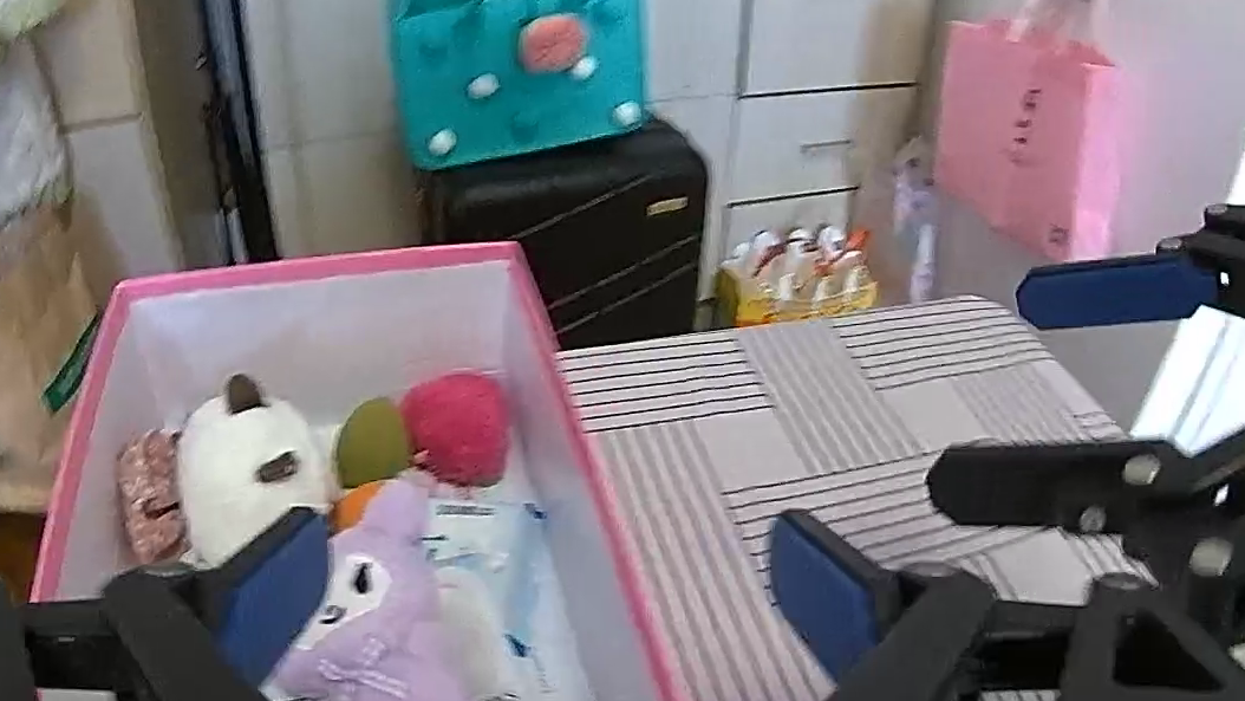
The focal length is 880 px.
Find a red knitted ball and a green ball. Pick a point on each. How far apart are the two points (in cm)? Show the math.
Red knitted ball: pixel (460, 413), depth ≈ 44.2 cm
Green ball: pixel (373, 445), depth ≈ 42.5 cm
Difference across the image ≈ 4.4 cm
Depth difference = 44.2 - 42.5 = 1.7 cm
Straight-line distance = sqrt(difference across the image^2 + depth difference^2) = sqrt(4.4^2 + 1.7^2) = 4.7 cm
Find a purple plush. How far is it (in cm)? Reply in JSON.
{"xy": [373, 669], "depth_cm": 29.7}
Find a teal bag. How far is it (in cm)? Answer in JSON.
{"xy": [525, 54], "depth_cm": 94.6}
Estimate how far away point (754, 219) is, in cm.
142.4
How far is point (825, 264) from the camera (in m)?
1.399
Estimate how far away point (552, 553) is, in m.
0.408
